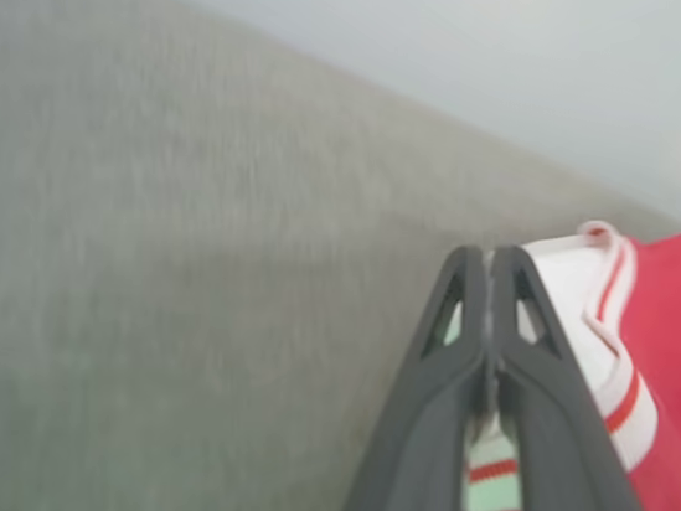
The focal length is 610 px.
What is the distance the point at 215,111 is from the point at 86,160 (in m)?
0.045

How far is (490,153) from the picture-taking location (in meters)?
0.285

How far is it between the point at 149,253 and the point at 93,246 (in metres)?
0.013

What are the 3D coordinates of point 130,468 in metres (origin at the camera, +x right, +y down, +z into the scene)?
(-0.045, 0.046, 0.158)

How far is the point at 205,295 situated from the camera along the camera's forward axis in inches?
7.23

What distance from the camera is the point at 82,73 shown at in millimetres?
199

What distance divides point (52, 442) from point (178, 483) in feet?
0.092

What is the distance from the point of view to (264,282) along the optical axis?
194mm

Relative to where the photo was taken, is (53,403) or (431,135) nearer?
(53,403)

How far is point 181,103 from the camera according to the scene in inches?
8.29

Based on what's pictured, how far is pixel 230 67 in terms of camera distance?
0.228 metres

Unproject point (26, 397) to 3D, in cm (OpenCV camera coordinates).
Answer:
(-6.6, 2.9, 15.5)

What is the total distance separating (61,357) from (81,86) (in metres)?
0.082

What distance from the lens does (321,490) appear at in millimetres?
175

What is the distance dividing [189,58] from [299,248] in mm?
78

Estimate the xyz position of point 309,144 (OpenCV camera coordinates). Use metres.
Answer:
(-0.011, -0.040, 0.228)

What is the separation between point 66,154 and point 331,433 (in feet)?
0.343

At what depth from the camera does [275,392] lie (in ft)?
0.592

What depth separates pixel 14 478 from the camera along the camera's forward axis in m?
0.149

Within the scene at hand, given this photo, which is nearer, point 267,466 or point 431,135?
point 267,466
